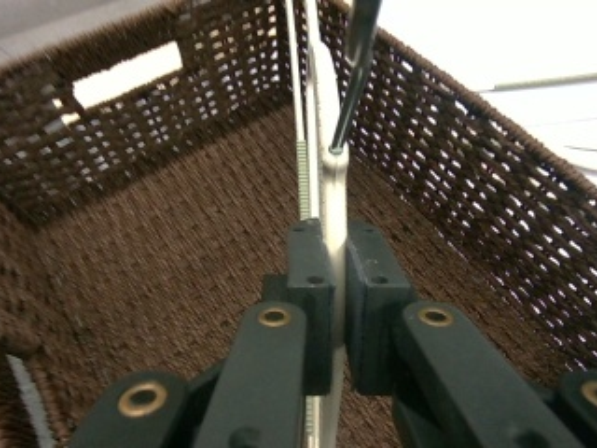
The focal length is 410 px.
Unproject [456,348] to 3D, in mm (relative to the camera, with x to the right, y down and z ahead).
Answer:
(25, 19, 64)

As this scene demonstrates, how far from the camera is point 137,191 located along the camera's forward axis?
1.034ft

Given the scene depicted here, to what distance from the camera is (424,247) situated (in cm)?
28.8

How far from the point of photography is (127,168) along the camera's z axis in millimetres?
324

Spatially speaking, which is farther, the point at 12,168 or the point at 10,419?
the point at 12,168

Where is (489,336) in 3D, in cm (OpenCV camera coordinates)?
(12.1, 7.1, 25.6)

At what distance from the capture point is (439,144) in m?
0.251

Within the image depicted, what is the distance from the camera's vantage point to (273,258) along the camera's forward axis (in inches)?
11.24

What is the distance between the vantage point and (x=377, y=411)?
0.238 m

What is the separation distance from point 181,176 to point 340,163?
25.2 cm

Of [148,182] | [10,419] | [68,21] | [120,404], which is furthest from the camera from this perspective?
[68,21]

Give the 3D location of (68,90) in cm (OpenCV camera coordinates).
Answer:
(-14.7, -8.5, 25.5)

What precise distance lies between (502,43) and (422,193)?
0.232 metres

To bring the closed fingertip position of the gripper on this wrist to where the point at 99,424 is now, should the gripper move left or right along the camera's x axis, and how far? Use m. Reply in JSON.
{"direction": "left", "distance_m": 0.035}

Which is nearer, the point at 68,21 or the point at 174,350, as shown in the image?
the point at 174,350

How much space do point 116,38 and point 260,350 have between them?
0.261 m

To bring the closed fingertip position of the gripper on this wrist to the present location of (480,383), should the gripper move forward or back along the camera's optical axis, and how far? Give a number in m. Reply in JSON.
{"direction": "back", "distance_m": 0.058}

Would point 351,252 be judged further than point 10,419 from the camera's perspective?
No

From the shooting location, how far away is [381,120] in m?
0.286

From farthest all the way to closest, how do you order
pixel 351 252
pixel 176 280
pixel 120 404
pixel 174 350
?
pixel 176 280, pixel 174 350, pixel 351 252, pixel 120 404

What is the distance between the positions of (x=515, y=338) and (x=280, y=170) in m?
0.202

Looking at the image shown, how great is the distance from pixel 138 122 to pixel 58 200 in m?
0.085

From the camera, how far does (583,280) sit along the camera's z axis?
0.213 m

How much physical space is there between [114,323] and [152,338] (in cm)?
2.8

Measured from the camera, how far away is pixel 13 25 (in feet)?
3.639

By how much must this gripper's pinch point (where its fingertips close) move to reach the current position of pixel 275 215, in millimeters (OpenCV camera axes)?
(-27, -14, 190)

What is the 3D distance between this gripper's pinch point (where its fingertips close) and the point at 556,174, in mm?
144
